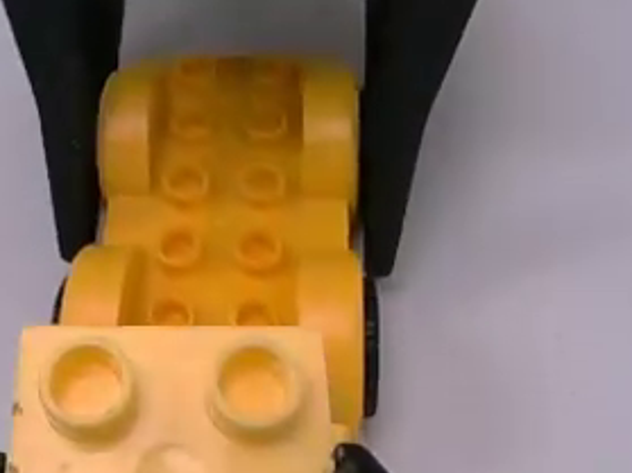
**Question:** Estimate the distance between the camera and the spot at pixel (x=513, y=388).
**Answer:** About 18.8 cm

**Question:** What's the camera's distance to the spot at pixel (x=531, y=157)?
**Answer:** About 21.9 cm

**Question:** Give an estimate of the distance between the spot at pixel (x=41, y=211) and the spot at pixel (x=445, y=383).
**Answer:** About 10.1 cm

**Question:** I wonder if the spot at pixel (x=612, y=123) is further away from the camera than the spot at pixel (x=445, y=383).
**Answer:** Yes

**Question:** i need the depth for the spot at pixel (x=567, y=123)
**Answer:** About 22.5 cm

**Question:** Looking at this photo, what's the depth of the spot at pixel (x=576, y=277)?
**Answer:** About 20.2 cm

